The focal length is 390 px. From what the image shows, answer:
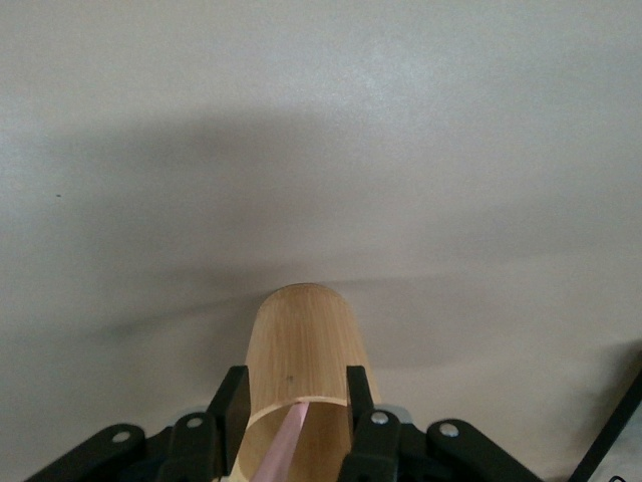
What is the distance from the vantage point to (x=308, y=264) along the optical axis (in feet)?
0.970

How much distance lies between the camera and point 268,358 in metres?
0.225

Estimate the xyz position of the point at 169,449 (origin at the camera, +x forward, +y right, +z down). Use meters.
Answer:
(0.100, -0.040, 0.054)

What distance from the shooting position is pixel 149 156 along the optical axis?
26.5 centimetres

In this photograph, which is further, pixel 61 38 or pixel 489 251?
pixel 489 251

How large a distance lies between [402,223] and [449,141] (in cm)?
6.7

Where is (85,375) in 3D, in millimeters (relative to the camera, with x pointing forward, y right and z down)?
(315, -195, 109)

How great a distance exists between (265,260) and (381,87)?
147mm

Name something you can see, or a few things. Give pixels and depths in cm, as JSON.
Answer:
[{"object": "pinkish chopstick", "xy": [292, 437], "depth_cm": 18.9}]

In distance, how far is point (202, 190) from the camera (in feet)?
0.901

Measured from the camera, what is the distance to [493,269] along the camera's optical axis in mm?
304

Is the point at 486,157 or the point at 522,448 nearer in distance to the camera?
the point at 486,157

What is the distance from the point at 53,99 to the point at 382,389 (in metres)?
0.327

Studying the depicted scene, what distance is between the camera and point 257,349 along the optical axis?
24.1cm

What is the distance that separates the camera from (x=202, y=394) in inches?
12.86

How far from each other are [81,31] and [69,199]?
0.110 m

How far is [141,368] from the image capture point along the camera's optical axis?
12.45 inches

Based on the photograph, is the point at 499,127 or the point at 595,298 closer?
the point at 499,127
